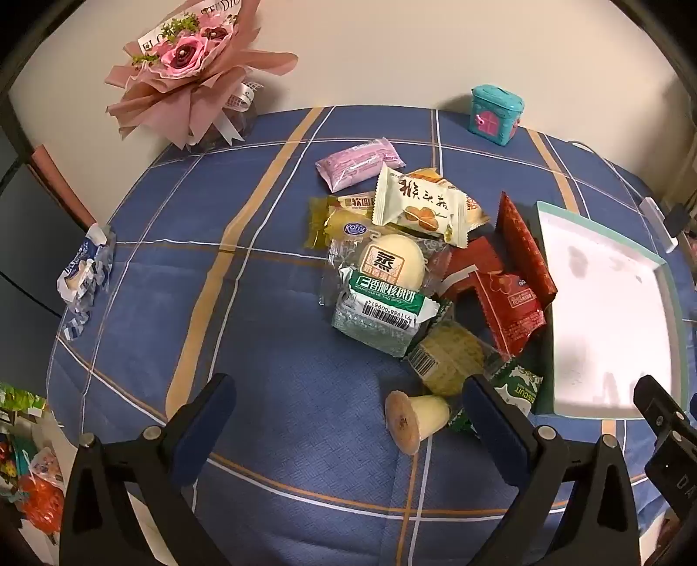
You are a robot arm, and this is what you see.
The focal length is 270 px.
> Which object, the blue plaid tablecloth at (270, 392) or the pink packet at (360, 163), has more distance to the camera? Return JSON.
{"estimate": "pink packet"}
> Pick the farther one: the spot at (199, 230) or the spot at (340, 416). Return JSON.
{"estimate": "spot at (199, 230)"}
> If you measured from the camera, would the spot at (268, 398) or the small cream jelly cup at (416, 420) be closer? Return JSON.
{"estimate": "small cream jelly cup at (416, 420)"}
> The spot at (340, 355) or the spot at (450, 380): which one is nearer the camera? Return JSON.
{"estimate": "spot at (450, 380)"}
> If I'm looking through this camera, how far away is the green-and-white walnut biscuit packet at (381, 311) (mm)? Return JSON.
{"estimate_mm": 178}
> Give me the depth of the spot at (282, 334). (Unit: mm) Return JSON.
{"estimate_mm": 236}
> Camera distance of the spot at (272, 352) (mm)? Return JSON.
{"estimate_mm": 229}
